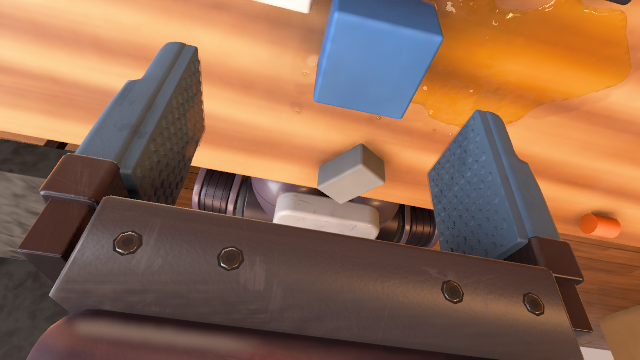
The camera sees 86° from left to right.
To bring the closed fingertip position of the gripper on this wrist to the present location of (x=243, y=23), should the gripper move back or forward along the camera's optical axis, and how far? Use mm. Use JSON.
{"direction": "forward", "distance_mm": 37}

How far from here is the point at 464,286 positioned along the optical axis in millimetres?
69

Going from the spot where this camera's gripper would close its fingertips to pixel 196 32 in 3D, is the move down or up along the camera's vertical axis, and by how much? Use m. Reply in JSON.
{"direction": "up", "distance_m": 0.051}

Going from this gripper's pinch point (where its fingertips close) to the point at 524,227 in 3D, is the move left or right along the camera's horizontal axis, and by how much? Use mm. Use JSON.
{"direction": "right", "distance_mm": 50}

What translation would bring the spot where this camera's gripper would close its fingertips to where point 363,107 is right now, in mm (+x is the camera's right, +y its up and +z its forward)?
(17, 12, 34)

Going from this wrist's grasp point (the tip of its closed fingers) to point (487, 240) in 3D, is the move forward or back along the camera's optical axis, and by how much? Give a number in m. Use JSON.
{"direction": "back", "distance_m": 0.028}

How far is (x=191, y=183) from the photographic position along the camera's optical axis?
154.9 centimetres

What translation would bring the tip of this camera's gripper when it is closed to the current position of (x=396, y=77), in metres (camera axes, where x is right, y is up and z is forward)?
(0.029, 0.022, 0.020)

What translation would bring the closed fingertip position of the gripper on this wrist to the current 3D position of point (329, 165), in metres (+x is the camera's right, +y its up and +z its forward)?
(0.002, -0.013, 0.107)

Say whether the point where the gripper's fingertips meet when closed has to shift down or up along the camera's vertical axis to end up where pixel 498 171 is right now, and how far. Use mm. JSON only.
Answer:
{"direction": "down", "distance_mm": 20}

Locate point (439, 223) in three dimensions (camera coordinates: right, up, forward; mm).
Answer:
(45, -16, 130)

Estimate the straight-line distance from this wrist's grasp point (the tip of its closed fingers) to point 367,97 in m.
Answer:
0.038

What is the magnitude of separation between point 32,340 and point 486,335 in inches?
49.32

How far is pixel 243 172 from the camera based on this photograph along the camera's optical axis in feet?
0.847

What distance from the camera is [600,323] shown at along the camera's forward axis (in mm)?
2517

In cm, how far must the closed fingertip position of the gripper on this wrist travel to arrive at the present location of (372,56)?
3.6

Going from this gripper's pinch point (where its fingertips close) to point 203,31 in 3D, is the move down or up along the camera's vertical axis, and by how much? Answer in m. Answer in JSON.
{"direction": "up", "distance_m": 0.051}

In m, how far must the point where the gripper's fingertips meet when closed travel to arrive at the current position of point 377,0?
0.056

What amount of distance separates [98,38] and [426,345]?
0.673 ft

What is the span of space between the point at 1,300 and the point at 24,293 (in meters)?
0.052
